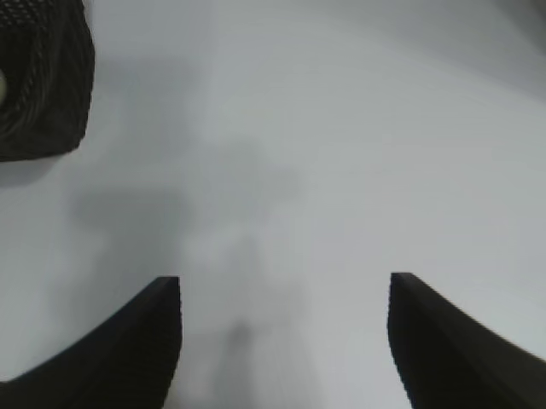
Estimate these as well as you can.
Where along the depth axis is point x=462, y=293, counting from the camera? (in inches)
12.1 in
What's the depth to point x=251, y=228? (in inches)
13.4 in
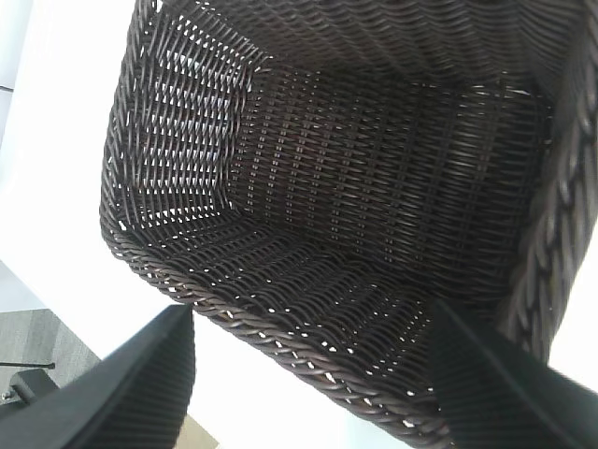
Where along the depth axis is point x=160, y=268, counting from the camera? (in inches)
11.5 in
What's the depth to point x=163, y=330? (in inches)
4.0 in
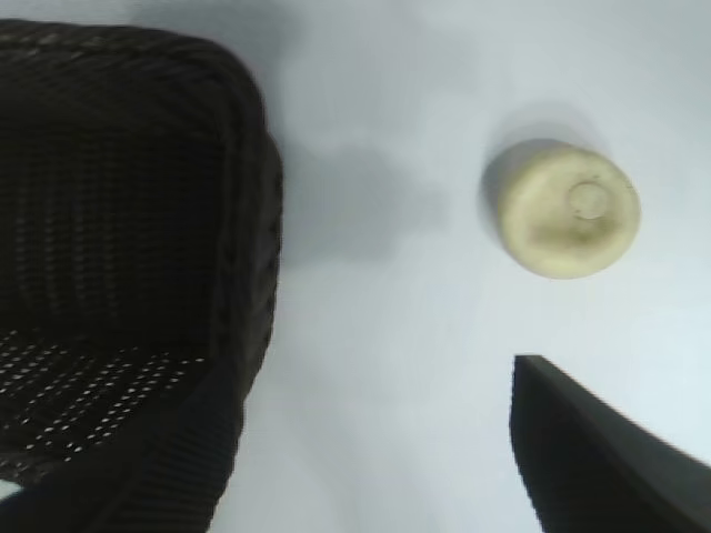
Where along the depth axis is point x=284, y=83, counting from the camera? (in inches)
12.5 in
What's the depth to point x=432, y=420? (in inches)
12.1 in
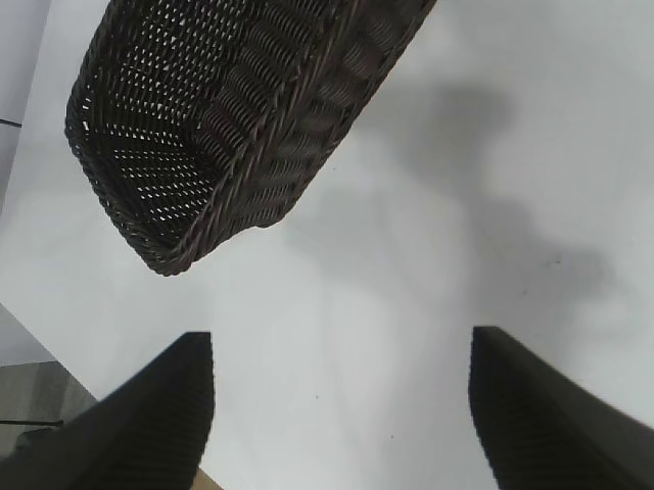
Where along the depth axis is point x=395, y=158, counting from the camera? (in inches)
13.2 in
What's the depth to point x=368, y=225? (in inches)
13.3 in
